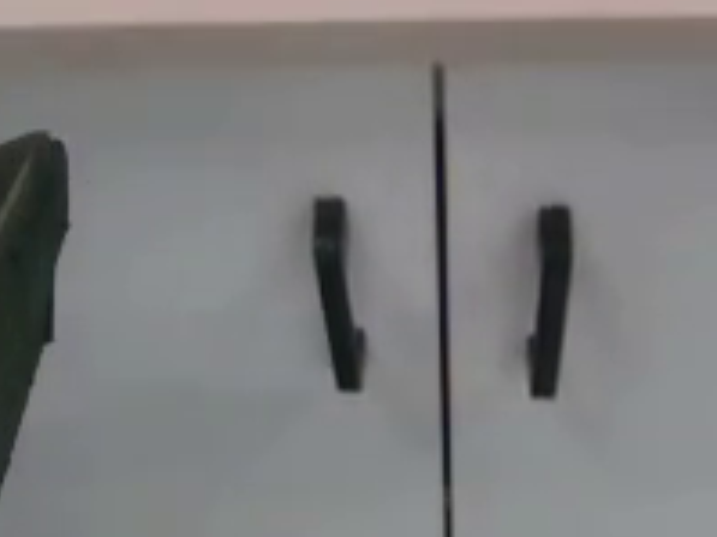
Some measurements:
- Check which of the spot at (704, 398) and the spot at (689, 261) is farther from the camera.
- the spot at (704, 398)
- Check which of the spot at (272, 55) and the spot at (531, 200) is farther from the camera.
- the spot at (531, 200)
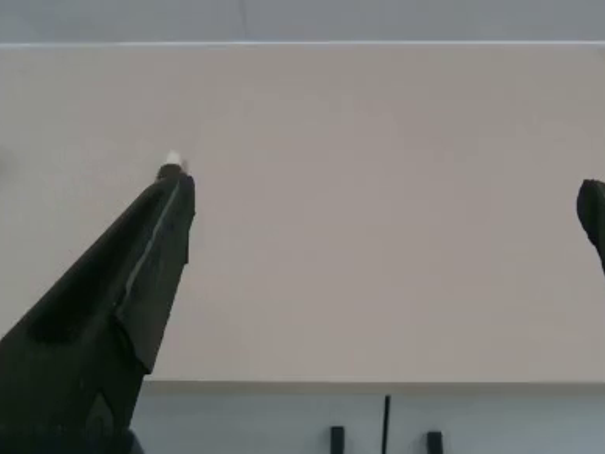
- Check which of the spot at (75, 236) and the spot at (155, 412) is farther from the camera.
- the spot at (75, 236)
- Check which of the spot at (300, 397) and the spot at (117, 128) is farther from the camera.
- the spot at (117, 128)
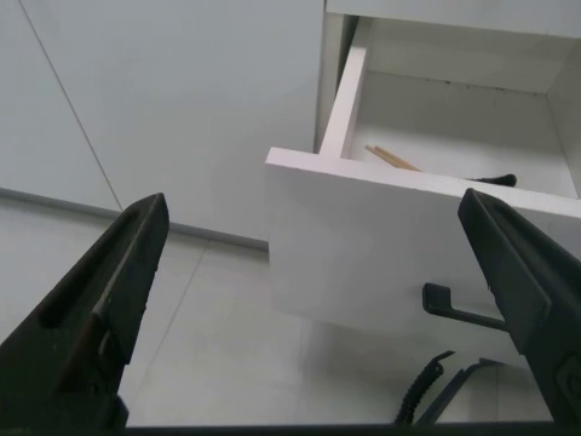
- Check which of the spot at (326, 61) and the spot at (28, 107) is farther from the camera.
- the spot at (28, 107)
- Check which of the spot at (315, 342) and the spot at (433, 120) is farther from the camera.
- the spot at (315, 342)
